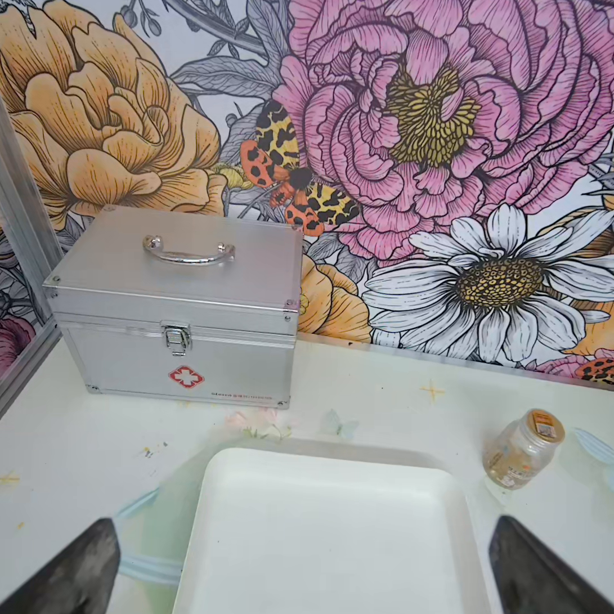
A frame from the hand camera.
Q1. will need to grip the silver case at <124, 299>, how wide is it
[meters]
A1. 0.246 meters or so.

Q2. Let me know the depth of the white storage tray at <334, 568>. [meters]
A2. I'd estimate 0.371 meters.

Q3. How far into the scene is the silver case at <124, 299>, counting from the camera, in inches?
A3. Its depth is about 14.8 inches.

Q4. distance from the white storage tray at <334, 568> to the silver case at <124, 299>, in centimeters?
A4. Just about 32.4 centimeters.

